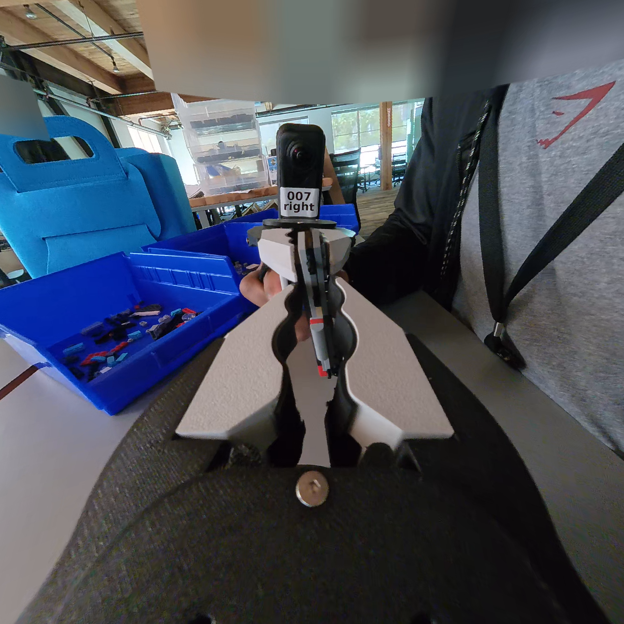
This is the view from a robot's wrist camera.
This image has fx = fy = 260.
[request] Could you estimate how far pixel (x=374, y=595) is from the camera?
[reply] 3.9 cm
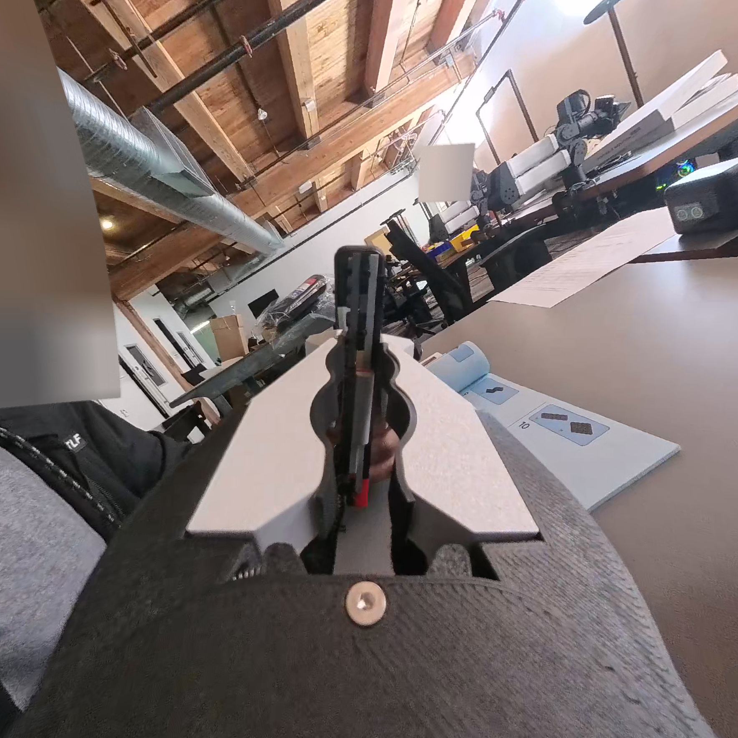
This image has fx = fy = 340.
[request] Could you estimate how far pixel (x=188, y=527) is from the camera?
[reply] 6.3 cm
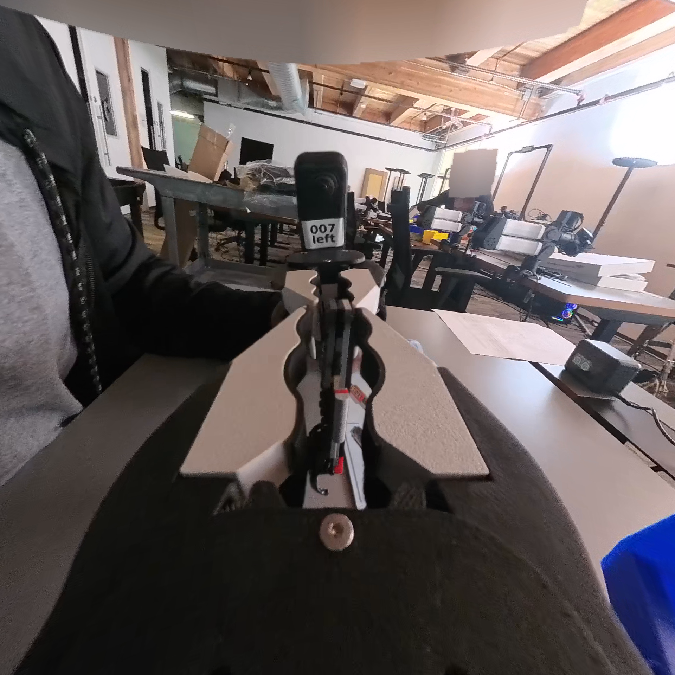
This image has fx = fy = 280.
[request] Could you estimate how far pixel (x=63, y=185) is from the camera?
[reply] 22.1 cm
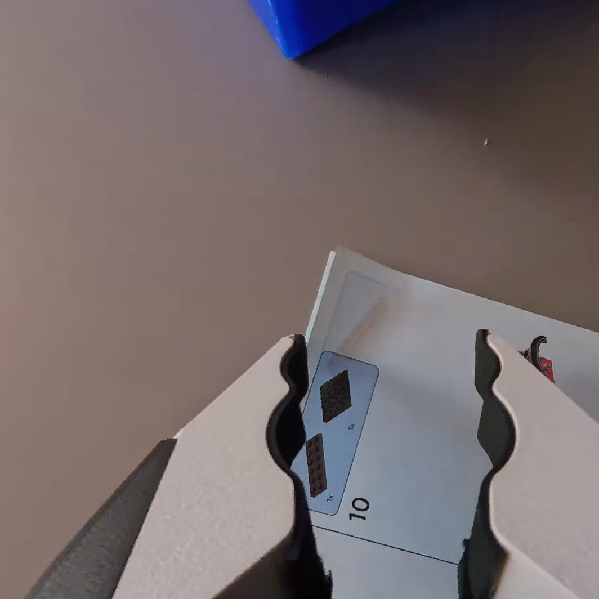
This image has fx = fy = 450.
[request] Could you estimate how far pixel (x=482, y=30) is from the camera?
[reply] 18.9 cm
